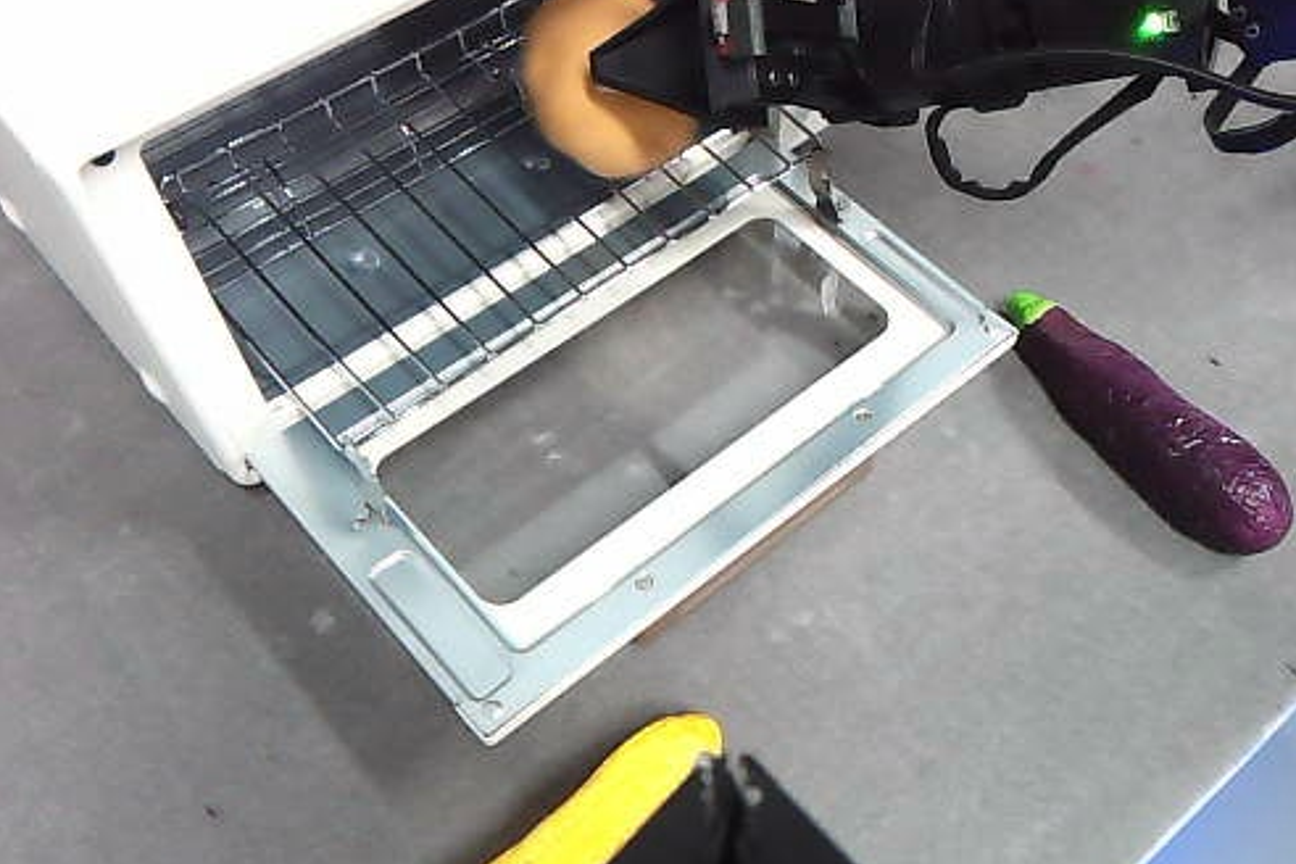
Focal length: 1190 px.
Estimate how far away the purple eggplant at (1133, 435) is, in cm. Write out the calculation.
True size ≈ 4.1 cm
Endpoints: (1110, 466), (1169, 388)
Apparent size = √((1169 − 1110)² + (466 − 388)²) = 98 px
Depth = focal length × true size / apparent size = 1190 × 4.1 / 98 = 49.8 cm
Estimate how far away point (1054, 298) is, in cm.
59.1
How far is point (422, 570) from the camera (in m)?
0.454
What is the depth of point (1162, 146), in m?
0.646
